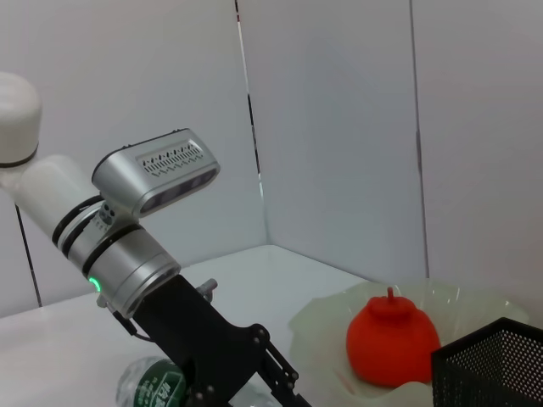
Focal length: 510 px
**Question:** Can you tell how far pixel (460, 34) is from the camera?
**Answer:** I'd estimate 0.509 metres.

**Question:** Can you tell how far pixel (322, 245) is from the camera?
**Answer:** I'd estimate 0.820 metres.

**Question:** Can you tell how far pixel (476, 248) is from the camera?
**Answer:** I'd estimate 0.552 metres.

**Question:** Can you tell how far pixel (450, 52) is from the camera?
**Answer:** I'd estimate 0.524 metres.

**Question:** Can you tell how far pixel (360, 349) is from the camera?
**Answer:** I'd estimate 0.471 metres.

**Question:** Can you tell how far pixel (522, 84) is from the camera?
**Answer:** I'd estimate 0.464 metres.

